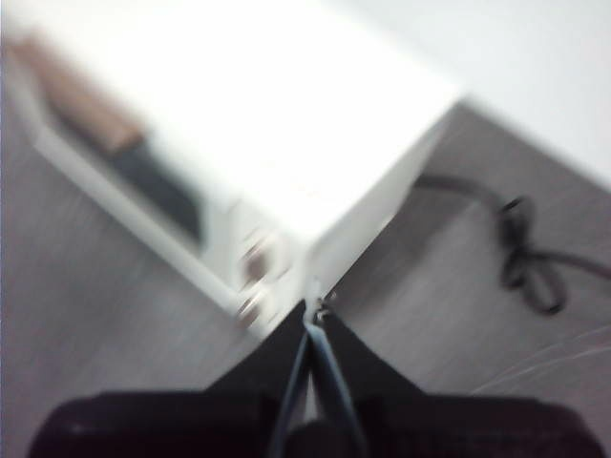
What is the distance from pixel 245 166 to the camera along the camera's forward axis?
27.4cm

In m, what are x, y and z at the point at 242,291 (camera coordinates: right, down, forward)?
(-0.060, 0.055, 0.369)

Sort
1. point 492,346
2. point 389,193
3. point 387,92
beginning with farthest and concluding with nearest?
1. point 492,346
2. point 389,193
3. point 387,92

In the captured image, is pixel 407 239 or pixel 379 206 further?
pixel 407 239

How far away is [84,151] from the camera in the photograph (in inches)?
16.81

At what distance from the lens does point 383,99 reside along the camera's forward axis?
337 mm

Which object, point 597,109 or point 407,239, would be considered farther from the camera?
point 597,109

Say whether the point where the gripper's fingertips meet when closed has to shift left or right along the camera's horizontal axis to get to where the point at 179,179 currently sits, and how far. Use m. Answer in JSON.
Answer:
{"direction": "left", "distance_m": 0.096}

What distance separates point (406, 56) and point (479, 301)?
0.28 m

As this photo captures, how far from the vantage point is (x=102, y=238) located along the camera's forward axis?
0.46 metres

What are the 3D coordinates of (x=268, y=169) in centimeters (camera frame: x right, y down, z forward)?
(-2.9, -3.7, 27.7)

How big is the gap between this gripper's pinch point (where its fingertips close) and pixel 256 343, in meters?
0.31

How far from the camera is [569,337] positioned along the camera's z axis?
482 mm

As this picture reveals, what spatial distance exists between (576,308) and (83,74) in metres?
0.55

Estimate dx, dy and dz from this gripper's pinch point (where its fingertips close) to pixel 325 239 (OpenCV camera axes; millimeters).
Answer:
(8, -18, 136)

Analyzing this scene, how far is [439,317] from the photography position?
1.544ft

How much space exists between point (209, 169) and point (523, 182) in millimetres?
501

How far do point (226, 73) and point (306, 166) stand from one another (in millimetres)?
102

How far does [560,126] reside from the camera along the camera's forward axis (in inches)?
25.06

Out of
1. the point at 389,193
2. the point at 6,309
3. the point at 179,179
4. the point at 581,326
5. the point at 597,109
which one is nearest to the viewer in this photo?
the point at 179,179

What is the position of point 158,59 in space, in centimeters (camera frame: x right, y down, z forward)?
(-11.4, -12.3, 31.7)

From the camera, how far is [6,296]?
1.328 ft

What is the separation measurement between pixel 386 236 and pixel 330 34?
0.24m

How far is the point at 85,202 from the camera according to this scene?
0.48 meters

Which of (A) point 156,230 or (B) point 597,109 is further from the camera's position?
(B) point 597,109

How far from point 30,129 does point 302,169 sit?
0.41m

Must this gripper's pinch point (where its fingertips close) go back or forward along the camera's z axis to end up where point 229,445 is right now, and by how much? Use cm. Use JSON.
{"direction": "back", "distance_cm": 8.1}
